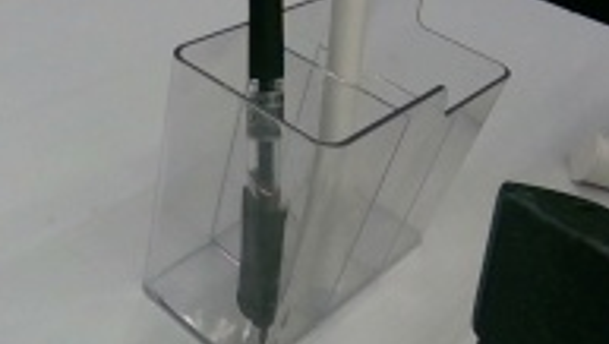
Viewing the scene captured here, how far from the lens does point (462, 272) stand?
0.319m

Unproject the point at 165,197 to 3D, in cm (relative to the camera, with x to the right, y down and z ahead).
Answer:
(-4.8, 0.8, 23.2)

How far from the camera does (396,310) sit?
0.289 metres

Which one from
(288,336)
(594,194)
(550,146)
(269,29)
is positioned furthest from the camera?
(550,146)

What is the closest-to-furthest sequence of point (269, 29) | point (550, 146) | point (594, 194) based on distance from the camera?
point (269, 29), point (594, 194), point (550, 146)

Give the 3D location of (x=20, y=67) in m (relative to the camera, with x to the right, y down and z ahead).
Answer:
(-0.158, -0.060, 0.369)

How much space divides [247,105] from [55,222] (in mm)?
132

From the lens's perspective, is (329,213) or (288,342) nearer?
(329,213)

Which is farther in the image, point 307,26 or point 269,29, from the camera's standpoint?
point 307,26

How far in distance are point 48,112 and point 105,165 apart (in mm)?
52

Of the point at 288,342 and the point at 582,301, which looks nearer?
the point at 582,301

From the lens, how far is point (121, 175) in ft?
1.039

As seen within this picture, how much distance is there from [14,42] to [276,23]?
0.229 m

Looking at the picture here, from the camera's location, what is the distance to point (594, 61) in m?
0.534

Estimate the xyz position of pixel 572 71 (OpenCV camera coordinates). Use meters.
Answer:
(0.174, -0.065, 0.514)

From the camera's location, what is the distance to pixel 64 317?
9.53 inches

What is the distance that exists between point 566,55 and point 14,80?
0.377 m

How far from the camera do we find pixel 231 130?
0.200 meters

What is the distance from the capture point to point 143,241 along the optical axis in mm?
284

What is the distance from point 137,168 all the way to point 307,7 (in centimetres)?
11.7

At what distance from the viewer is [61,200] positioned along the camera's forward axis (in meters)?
0.292

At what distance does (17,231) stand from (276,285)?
123 millimetres

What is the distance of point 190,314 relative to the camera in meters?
0.248
